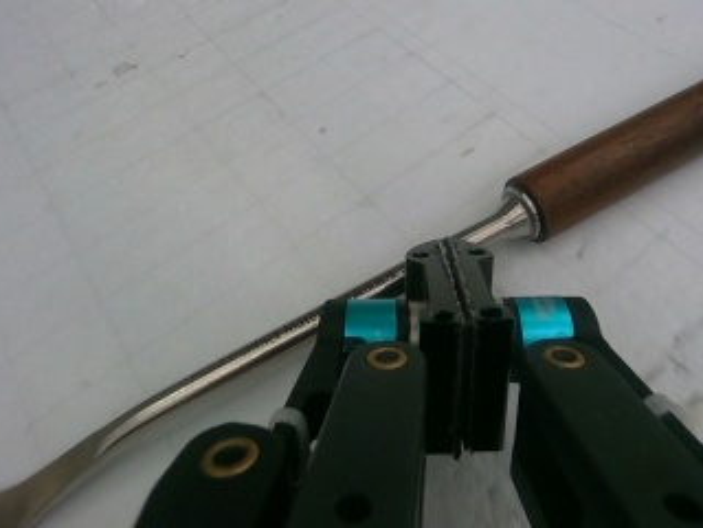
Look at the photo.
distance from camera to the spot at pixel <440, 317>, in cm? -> 7.5cm
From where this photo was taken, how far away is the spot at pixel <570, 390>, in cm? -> 5.9cm
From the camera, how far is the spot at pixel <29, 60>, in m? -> 0.185m
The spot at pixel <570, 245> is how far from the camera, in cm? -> 11.1cm
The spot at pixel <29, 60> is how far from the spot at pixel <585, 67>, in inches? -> 7.7in
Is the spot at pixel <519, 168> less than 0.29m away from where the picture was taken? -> yes
